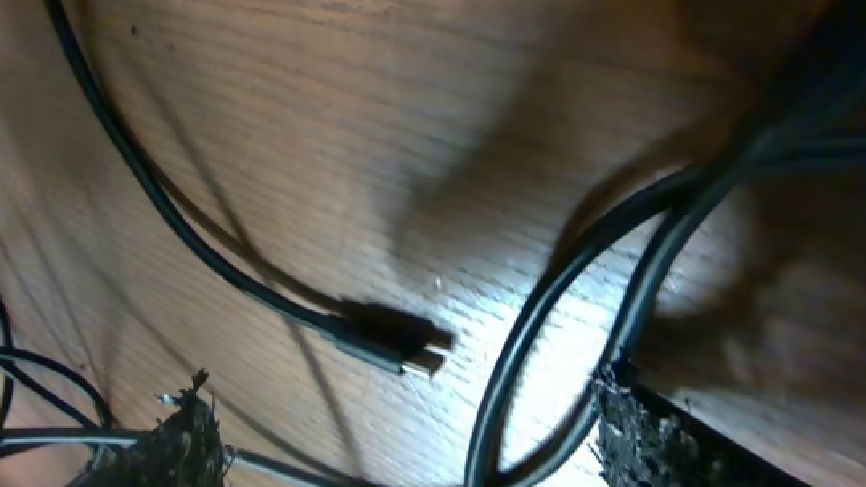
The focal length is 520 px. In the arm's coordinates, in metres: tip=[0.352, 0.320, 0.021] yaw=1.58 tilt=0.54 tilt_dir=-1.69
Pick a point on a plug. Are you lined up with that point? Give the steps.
Plug: pixel (408, 352)
Where the gripper would land: (462, 358)
Offset right in the picture ≈ -0.014 m
Offset up in the picture ≈ -0.003 m
Picture right, in the arm's axes = (cos(yaw), sin(yaw)) = (cos(1.58), sin(1.58)) = (-0.009, 1.000)
Picture up, in the arm's axes = (-sin(yaw), cos(yaw)) = (-1.000, -0.009)
Move = offset right × picture right + offset up × picture up = -0.014 × (-0.009, 1.000) + (-0.003) × (-1.000, -0.009) = (0.003, -0.014) m
Target = tip + move = (0.352, 0.320) + (0.003, -0.014) = (0.355, 0.306) m
Distance to move = √(0.003² + (-0.014)²) = 0.014 m
Lined up (within 0.02 m)? 0.014 < 0.02, so yes
